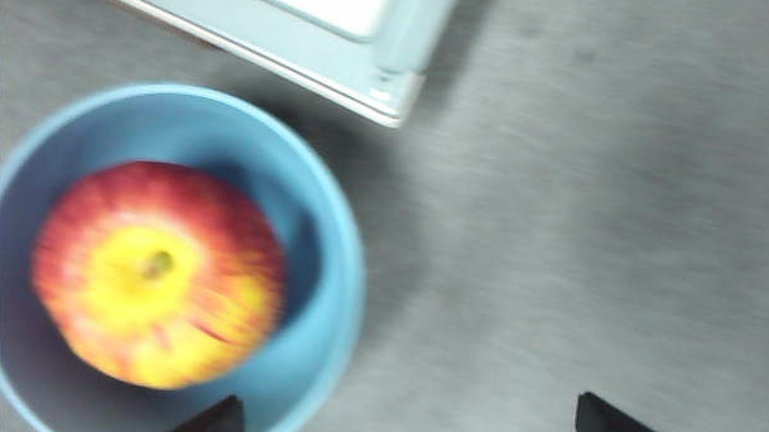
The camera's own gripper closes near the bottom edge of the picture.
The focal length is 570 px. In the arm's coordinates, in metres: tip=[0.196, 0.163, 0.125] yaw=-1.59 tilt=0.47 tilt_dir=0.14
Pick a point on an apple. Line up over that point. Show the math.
Apple: pixel (159, 265)
Where the gripper would land: (429, 373)
Offset right in the image ~ -0.078 m
Offset up in the image ~ 0.036 m
Image right, in the arm's axes = (cos(yaw), sin(yaw)) = (cos(-1.59), sin(-1.59)) = (-0.019, -1.000)
Image up, in the arm's axes = (-sin(yaw), cos(yaw)) = (1.000, -0.019)
Move = offset right * image right + offset up * image up = -0.078 * (-0.019, -1.000) + 0.036 * (1.000, -0.019) = (0.037, 0.077) m
New position = tip + move = (0.196, 0.163) + (0.037, 0.077) = (0.233, 0.240) m
Distance to move = sqrt(0.037**2 + 0.077**2) = 0.085 m
Lined up to begin with (within 0.02 m)? 0.085 >= 0.02, so no
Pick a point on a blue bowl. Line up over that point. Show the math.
Blue bowl: pixel (100, 417)
Where the gripper would land: (429, 373)
Offset right in the image ~ -0.108 m
Offset up in the image ~ -0.012 m
Image right, in the arm's axes = (cos(yaw), sin(yaw)) = (cos(-1.59), sin(-1.59)) = (-0.019, -1.000)
Image up, in the arm's axes = (-sin(yaw), cos(yaw)) = (1.000, -0.019)
Move = offset right * image right + offset up * image up = -0.108 * (-0.019, -1.000) + (-0.012) * (1.000, -0.019) = (-0.010, 0.108) m
New position = tip + move = (0.196, 0.163) + (-0.010, 0.108) = (0.186, 0.271) m
Distance to move = sqrt((-0.010)**2 + 0.108**2) = 0.108 m
Lined up to begin with (within 0.02 m)? 0.108 >= 0.02, so no
